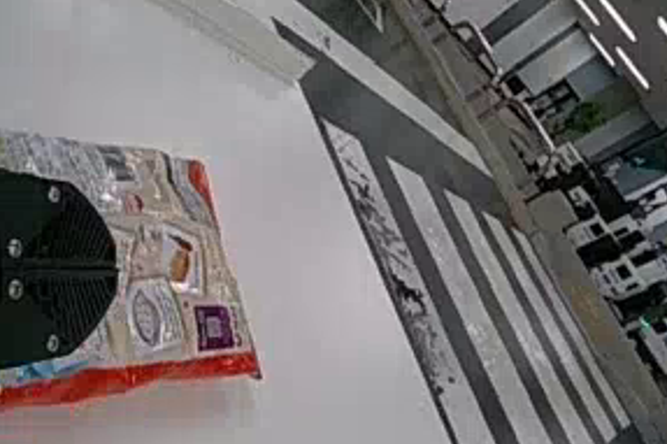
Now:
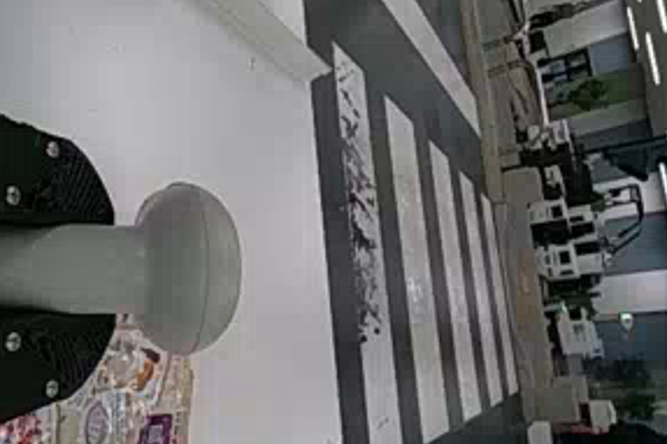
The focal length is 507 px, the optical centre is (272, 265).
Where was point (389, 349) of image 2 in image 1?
[471, 398]
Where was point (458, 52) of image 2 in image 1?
[444, 109]
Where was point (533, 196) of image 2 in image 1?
[566, 220]
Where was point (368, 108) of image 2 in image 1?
[374, 171]
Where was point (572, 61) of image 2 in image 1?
[556, 93]
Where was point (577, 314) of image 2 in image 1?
[662, 327]
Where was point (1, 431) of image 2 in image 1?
hidden
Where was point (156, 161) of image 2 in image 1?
[164, 126]
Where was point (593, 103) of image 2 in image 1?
[591, 124]
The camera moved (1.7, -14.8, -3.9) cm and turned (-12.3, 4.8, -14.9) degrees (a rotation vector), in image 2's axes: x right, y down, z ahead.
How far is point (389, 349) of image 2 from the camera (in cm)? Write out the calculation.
Match in image 1: (471, 398)
Lens distortion: small
With the camera's turn undone = (471, 398) rotated by (12.3, -4.8, 14.9) degrees = (393, 323)
Disparity in y = 323 - 349 = -26 px
Pixels from centre = 323 - 265 = 58 px
Depth = (focal length × move down - pixels from centre × move ahead) / disparity = (507 × (-14.8) - 58 × (-3.9)) / (-26) = (-7503.6 - (-226.2)) / (-26) = -7277.4 / (-26) = 279.9 cm
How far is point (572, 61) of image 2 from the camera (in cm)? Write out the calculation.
Match in image 1: (556, 93)
Lens distortion: small
With the camera's turn undone = (556, 93) rotated by (12.3, -4.8, 14.9) degrees = (573, 54)
Disparity in y = 54 - 61 = -7 px, too small to triangulate
Depth ≈ 1200.8 cm
